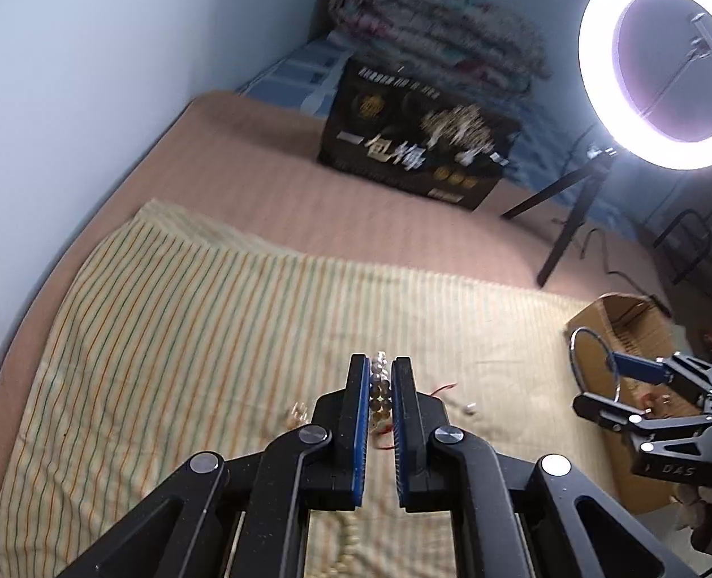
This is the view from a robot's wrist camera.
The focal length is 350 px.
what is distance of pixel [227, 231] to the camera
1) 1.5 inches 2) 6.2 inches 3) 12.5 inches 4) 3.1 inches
3
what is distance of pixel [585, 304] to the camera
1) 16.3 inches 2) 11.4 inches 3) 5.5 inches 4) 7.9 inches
1
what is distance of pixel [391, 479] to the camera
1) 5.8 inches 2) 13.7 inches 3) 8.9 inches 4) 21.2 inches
3
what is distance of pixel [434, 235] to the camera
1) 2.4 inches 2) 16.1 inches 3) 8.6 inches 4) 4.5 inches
2
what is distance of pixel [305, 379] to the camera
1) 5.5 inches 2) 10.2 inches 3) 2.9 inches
2
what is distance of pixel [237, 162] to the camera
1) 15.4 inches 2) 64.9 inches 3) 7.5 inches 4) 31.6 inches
1
